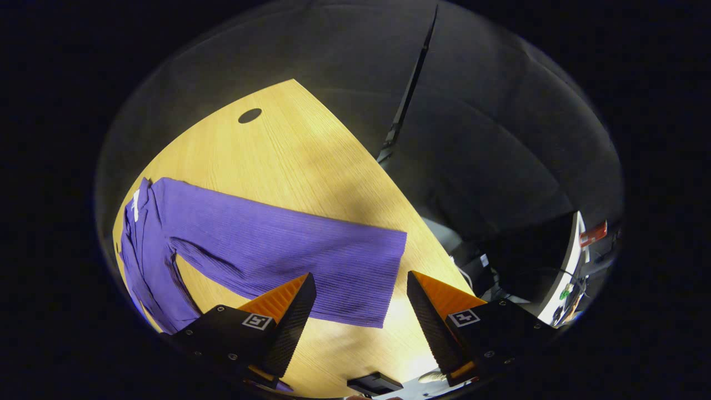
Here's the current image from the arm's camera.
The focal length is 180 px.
In this picture, how far from the camera is the counter at column 289, row 150?

23.0 cm

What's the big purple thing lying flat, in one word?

Garment

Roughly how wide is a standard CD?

A standard CD is about 12 cm in diameter.

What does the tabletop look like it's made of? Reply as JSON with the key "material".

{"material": "wood"}

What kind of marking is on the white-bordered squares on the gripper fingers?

They carry black-and-white square markers that look like fiducial tags.

